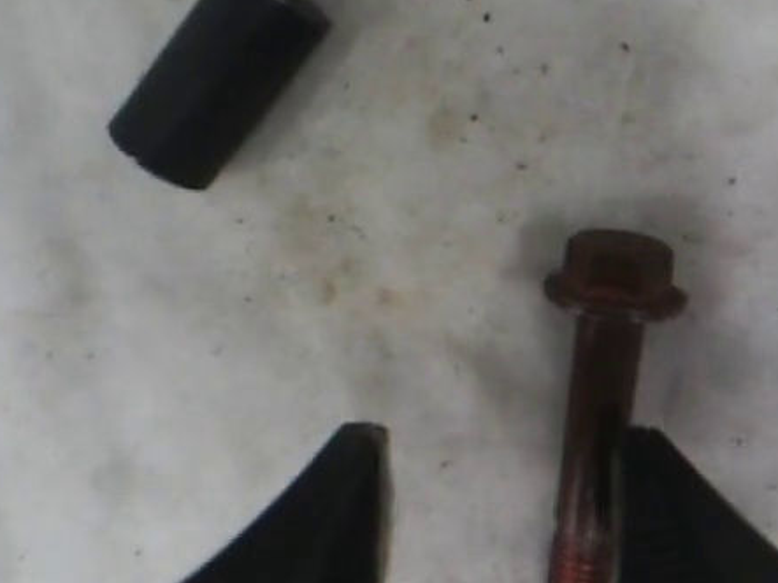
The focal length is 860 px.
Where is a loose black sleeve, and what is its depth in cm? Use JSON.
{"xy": [216, 71], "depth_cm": 13.0}
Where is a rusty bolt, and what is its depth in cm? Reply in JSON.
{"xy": [603, 434], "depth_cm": 12.8}
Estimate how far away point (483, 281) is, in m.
0.142
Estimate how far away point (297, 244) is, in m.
0.149
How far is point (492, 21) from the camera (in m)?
0.137
